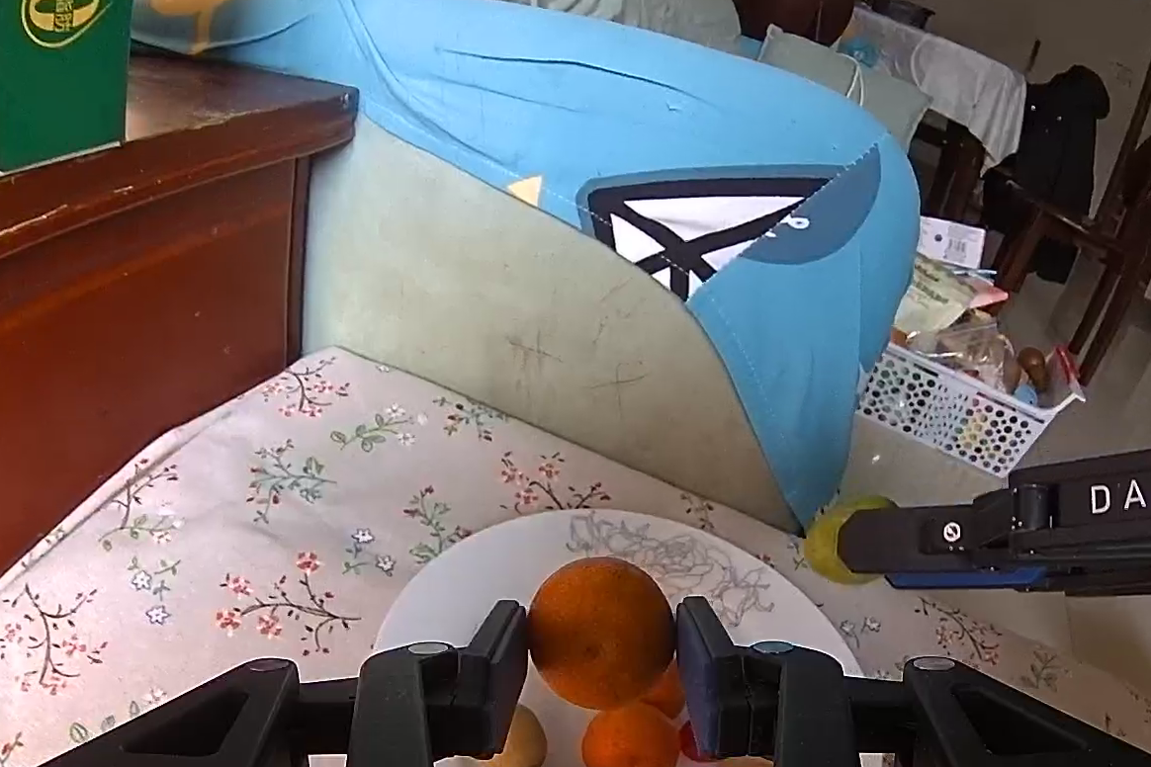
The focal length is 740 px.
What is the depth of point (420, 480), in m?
0.355
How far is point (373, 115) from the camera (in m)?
0.355
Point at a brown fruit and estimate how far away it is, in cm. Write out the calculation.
Location: (603, 645)
Endpoints: (601, 557), (601, 709)
Size in the image = 709 - 557 = 152 px
Real size ~ 3.1 cm
Depth = focal length * real size / size in the image = 740 * 3.1 / 152 = 15.1 cm
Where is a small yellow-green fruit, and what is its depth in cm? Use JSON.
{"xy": [532, 743], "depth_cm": 23.4}
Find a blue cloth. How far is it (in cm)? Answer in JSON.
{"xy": [509, 92], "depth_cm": 32.4}
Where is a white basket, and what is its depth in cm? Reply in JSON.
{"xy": [916, 395], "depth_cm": 118.1}
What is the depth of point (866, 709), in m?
0.091
